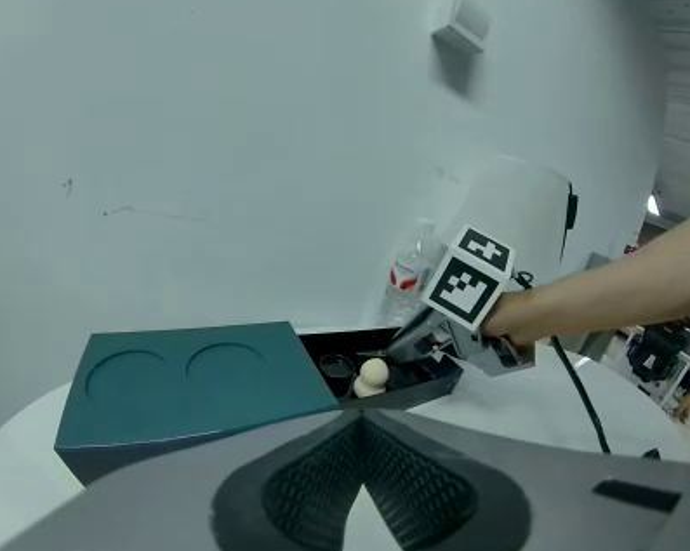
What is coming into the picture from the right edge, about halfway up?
A person's arm
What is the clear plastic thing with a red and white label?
Bottle
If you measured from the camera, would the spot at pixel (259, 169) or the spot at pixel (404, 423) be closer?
The spot at pixel (404, 423)
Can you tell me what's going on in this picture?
A person's hand holds a device with black-and-white square markers over an open dark compartment beside a teal box on a white table, with the dark ribbed gripper fingers of the camera's own tool in the foreground.
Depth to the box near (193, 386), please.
20.8 cm
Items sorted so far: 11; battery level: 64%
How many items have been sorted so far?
11 items
